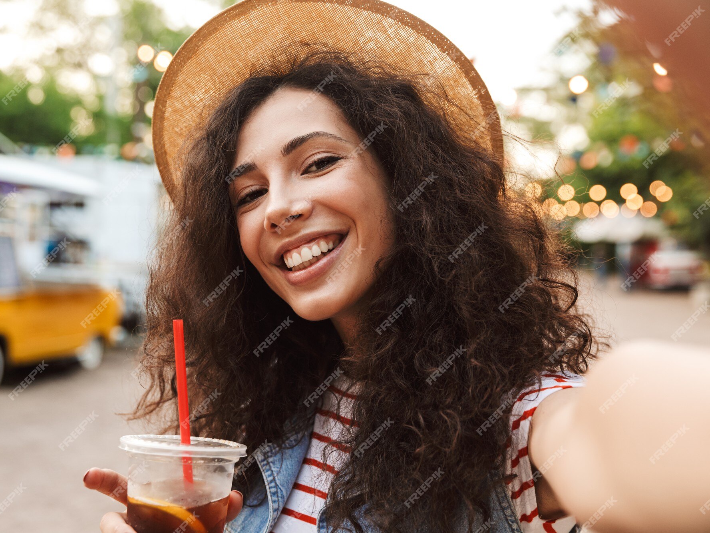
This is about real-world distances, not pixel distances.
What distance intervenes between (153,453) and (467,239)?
951mm

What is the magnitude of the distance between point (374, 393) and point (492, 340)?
0.32 metres

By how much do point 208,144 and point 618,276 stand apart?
125 feet

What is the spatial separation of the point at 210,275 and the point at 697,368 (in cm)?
156

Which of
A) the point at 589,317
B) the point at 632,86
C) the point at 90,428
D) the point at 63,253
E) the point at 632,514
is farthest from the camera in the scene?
the point at 63,253

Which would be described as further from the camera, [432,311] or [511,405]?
[432,311]

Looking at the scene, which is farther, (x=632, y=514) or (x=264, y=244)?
(x=264, y=244)

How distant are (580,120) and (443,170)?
1433cm

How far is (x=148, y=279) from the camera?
87.6 inches

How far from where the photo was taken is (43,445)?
19.0ft

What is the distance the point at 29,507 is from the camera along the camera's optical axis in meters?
4.48

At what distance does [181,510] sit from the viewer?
1227 millimetres

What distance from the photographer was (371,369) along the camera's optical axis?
1526mm

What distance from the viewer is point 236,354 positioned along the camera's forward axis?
193 cm

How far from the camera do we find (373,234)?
1.62m

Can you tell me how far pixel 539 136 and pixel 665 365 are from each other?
151cm

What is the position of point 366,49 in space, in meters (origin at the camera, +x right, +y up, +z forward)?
(0.04, 0.69, 1.90)

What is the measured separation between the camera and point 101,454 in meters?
5.75

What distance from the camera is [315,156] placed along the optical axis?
5.31 ft

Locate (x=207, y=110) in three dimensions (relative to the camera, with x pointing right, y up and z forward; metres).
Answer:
(-0.50, 0.53, 2.03)

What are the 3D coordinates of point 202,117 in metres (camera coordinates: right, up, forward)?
(-0.52, 0.51, 2.04)

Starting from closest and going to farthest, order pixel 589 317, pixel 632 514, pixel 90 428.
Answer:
pixel 632 514, pixel 589 317, pixel 90 428

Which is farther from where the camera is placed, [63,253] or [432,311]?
[63,253]
